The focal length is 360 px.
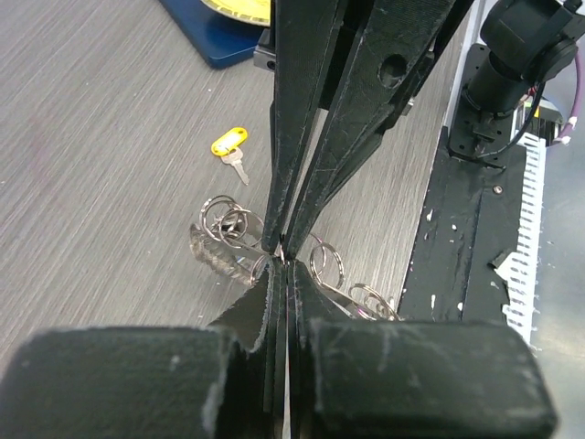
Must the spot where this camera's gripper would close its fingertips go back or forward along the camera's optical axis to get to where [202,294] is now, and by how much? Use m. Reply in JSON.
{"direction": "forward", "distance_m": 0.195}

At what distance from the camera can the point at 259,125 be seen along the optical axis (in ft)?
1.411

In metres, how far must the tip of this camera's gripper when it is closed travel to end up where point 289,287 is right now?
0.041

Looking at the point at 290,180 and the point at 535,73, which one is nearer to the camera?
the point at 290,180

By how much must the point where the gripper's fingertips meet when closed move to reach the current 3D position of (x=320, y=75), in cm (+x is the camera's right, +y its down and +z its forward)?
(1.2, -6.6, -3.2)

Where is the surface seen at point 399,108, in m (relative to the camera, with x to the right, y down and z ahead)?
(0.048, -0.051, 0.161)

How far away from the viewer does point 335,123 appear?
0.122 metres

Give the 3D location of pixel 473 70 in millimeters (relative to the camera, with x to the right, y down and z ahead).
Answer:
(241, -201, 474)

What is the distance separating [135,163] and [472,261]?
37.8cm

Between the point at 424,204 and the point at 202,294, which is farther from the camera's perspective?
the point at 424,204

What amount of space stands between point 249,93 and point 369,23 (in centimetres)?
36.6

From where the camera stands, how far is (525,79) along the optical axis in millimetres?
368

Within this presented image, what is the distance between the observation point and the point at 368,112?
119 mm

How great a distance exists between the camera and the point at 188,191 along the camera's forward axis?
0.389m

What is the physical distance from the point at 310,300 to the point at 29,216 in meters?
0.388

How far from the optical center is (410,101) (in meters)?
0.159

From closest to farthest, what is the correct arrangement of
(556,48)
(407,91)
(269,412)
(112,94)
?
(269,412)
(407,91)
(556,48)
(112,94)

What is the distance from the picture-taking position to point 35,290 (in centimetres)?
33.7

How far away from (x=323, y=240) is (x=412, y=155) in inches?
6.15

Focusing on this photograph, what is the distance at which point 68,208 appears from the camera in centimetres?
37.3

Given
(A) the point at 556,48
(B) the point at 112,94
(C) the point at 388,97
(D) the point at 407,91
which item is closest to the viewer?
(C) the point at 388,97

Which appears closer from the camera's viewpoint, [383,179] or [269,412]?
[269,412]

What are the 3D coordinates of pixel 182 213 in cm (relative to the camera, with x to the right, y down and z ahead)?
(-11.7, -0.8, 37.8)

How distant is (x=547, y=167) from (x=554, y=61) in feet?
0.449

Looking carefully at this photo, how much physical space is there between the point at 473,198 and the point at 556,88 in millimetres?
232

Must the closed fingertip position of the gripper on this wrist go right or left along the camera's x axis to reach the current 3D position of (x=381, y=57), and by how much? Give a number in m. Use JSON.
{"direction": "right", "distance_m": 0.031}

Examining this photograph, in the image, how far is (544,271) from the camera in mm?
372
